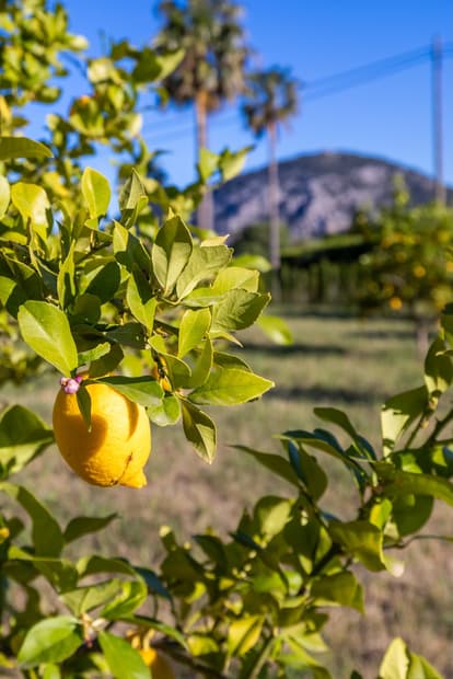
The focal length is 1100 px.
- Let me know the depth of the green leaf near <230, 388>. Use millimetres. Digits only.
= 851
